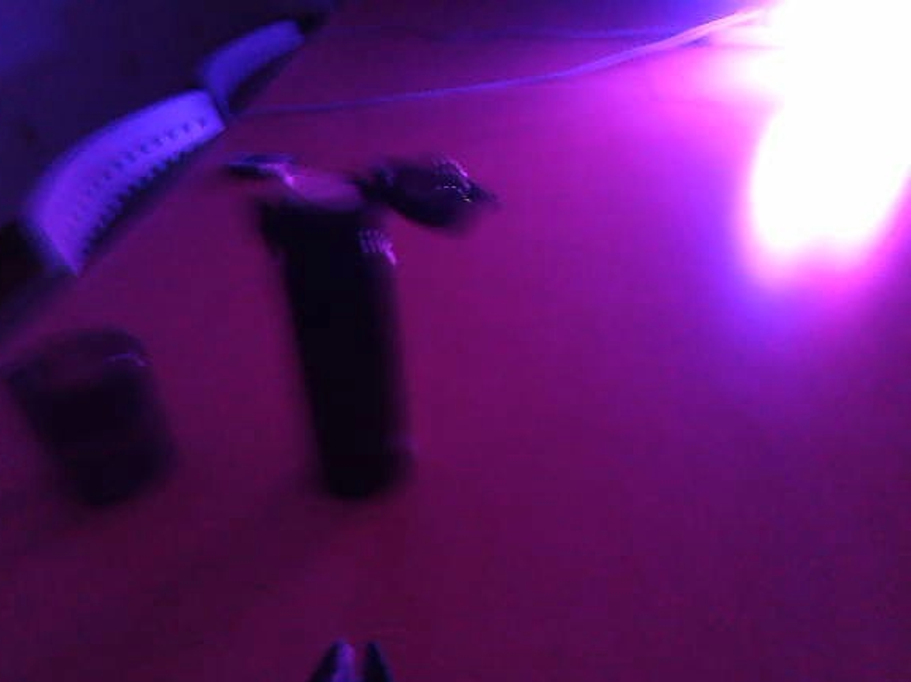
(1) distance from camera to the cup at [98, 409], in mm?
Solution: about 453 millimeters
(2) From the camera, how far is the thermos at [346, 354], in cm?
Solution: about 40.6 centimeters
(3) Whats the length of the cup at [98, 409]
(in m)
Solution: about 0.115 meters
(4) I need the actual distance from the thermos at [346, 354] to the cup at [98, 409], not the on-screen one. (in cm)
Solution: about 17.0 centimeters
